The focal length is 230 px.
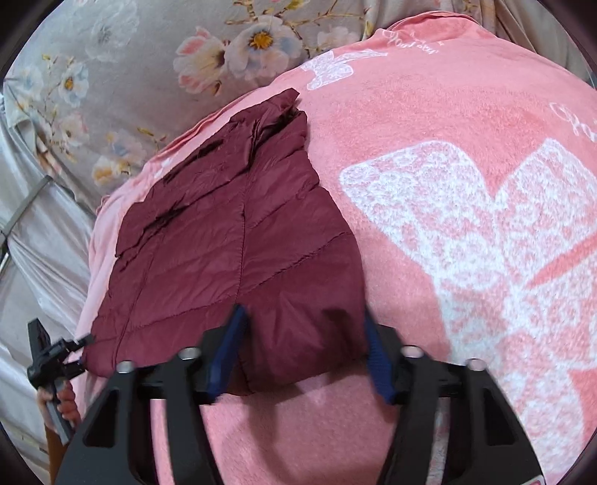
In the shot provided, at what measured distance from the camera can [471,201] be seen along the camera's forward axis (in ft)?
0.39

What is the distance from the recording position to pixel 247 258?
0.16 meters

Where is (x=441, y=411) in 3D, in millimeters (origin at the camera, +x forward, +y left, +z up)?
(70, -64, -72)

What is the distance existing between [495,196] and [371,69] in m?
0.37

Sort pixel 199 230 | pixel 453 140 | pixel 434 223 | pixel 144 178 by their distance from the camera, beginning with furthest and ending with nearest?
pixel 144 178, pixel 199 230, pixel 453 140, pixel 434 223

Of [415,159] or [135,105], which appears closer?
[415,159]

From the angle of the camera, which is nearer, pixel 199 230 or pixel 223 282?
pixel 223 282

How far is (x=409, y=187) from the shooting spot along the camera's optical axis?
14.9 cm

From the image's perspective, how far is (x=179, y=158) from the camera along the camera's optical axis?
59.7 cm

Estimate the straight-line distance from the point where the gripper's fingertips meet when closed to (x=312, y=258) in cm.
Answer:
3.3

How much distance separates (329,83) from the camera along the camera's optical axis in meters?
0.37

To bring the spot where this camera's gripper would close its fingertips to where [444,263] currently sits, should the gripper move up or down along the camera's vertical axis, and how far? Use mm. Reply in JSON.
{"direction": "up", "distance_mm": 29}

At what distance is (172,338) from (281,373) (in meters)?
0.10

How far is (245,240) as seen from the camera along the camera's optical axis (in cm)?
17.6

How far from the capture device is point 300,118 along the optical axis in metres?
0.27

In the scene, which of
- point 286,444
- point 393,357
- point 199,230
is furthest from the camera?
point 199,230

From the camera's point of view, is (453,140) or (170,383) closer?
(170,383)

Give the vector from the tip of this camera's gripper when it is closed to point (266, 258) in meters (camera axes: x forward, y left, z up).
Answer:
(0.017, 0.022, 0.031)

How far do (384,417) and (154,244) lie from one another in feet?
1.11

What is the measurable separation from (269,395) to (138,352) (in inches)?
5.19

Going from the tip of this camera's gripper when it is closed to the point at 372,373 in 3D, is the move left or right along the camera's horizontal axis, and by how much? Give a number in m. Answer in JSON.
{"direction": "right", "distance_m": 0.028}

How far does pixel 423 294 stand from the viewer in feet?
0.36

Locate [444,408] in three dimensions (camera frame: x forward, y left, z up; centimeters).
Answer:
(6.9, -6.4, -7.0)

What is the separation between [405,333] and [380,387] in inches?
1.67

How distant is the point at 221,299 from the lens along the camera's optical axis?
0.15 meters

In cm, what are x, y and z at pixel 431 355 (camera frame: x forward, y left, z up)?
(9.0, -6.4, -5.1)
